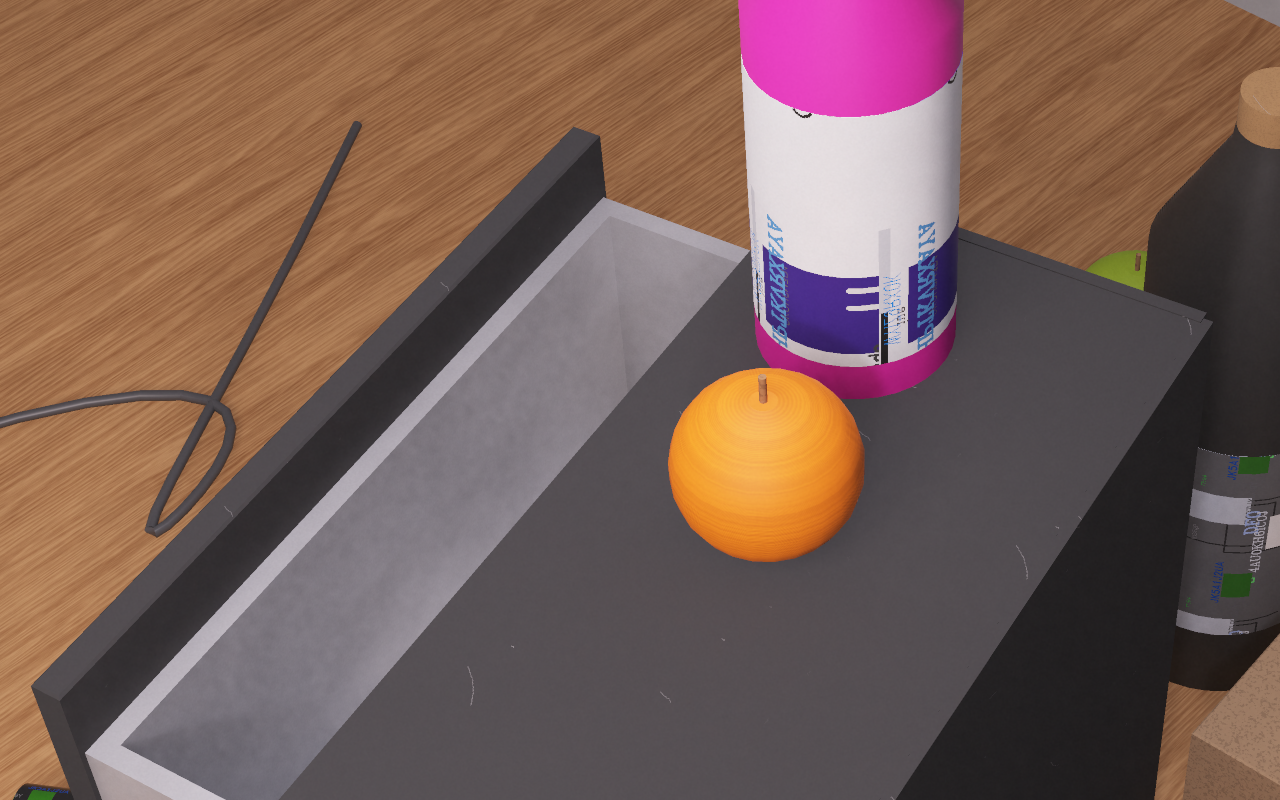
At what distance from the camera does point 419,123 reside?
149.0 centimetres

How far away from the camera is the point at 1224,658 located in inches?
44.97

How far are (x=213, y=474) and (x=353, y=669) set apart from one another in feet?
1.299

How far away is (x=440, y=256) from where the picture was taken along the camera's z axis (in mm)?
1406

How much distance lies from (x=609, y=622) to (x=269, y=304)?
644 mm

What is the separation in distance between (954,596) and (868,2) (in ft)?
0.597

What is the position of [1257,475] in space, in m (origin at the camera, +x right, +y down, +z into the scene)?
(0.256, 0.031, 1.057)

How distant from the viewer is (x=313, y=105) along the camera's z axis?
59.42 inches

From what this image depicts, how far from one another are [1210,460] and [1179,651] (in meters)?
0.127

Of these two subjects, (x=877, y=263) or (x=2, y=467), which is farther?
(x=2, y=467)

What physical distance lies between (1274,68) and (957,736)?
351 millimetres

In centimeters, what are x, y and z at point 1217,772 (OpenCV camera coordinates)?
(23.9, 15.4, 105.5)

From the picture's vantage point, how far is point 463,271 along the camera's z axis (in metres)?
0.908

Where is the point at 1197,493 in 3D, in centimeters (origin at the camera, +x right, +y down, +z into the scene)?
(23.5, 3.9, 107.3)

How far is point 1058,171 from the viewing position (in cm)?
142.0

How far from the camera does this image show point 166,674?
825mm

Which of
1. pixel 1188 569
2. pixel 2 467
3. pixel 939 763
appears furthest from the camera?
pixel 2 467

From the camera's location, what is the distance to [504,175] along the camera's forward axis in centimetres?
145.1

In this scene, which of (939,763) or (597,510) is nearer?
(939,763)

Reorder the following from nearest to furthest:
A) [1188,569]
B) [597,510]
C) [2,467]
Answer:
[597,510] → [1188,569] → [2,467]

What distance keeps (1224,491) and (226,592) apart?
443 millimetres

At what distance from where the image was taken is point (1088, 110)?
57.32 inches
